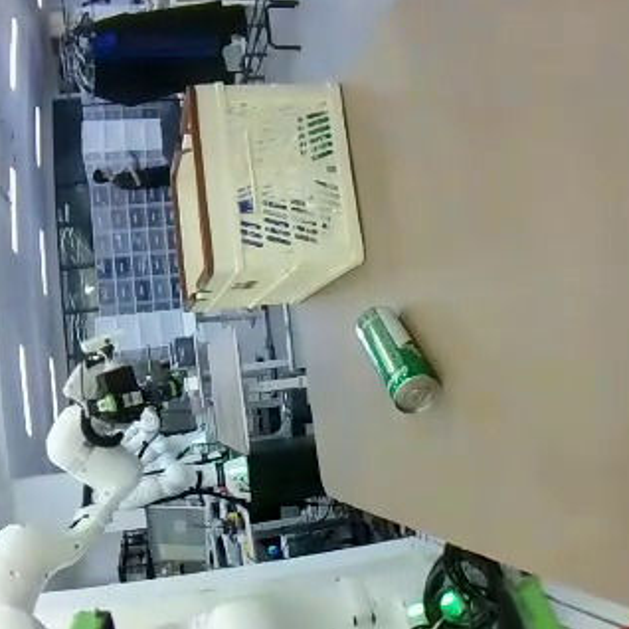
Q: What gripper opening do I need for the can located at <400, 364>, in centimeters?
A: Best guess: 5.3 centimeters.
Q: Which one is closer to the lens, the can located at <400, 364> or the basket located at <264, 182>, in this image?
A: The can is the nearer one.
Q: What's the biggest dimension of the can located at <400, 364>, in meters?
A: My estimate is 0.130 meters.
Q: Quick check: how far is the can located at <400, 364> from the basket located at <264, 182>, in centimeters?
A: I'd say 31.3 centimeters.
